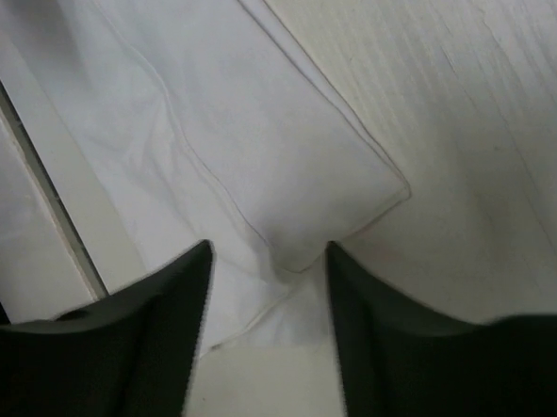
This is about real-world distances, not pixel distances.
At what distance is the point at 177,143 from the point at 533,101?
0.179 meters

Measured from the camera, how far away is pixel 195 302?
116 millimetres

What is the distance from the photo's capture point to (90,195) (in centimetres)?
33.4

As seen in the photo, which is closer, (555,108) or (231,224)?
(555,108)

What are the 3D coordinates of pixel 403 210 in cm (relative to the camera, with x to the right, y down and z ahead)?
(5.0, 0.1, 14.6)

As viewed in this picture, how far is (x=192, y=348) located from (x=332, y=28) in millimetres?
124

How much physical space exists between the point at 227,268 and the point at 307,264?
0.066 meters

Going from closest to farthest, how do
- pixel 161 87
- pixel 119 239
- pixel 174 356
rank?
pixel 174 356 < pixel 161 87 < pixel 119 239

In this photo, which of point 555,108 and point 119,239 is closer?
point 555,108

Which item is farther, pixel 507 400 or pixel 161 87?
pixel 161 87

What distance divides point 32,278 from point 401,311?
0.635 metres

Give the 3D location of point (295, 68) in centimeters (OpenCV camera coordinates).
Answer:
(0.7, -5.9, 15.5)

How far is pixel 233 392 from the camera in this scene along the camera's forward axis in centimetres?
28.6

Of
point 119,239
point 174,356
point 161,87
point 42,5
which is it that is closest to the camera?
point 174,356

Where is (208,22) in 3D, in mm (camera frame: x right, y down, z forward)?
(-33, -88, 174)

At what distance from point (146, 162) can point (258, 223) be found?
10.2 centimetres

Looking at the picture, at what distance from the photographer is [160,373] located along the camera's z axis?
0.085 m

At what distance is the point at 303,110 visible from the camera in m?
0.160

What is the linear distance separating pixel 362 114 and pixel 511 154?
5.4 cm

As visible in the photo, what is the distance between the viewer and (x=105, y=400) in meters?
0.063

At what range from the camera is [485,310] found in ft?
0.452

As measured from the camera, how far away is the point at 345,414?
0.097 m

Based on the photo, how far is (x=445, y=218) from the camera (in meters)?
0.136
